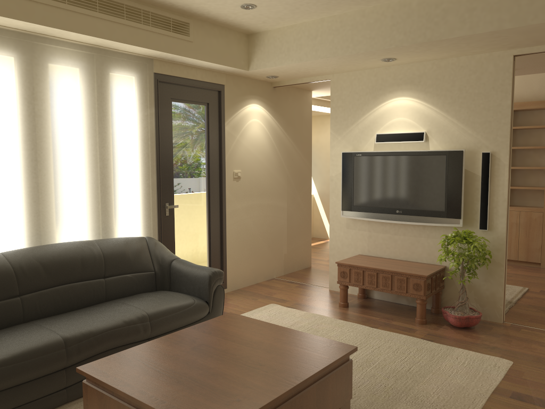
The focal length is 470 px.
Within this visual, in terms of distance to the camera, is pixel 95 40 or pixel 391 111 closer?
pixel 95 40

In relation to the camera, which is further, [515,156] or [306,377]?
[515,156]

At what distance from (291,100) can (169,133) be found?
2.18m

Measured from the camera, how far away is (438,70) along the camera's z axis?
480 centimetres

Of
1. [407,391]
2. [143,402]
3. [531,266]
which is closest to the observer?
[143,402]

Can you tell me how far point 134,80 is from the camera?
4521 mm

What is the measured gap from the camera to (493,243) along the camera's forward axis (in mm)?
4591

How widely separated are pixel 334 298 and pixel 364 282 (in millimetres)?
644

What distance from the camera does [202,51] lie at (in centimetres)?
480

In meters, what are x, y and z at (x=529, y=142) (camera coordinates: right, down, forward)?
(3.92, -0.95, 7.21)

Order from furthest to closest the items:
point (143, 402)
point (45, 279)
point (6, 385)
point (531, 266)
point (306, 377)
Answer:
point (531, 266) → point (45, 279) → point (6, 385) → point (306, 377) → point (143, 402)

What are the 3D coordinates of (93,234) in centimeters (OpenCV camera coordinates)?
(-162, 27, 428)

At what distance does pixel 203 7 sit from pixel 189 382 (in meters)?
3.39

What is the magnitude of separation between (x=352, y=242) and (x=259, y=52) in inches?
94.8

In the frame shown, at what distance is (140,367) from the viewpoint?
99.6 inches

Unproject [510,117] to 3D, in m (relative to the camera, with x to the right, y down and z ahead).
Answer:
(2.23, -0.82, 4.42)

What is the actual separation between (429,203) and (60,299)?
3531 millimetres

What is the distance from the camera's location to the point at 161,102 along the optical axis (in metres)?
4.83

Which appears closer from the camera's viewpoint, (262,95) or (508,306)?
(508,306)

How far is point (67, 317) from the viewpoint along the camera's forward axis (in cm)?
340

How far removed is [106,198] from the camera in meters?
4.35

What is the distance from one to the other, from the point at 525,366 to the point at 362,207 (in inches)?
89.9

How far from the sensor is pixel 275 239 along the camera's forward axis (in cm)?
641
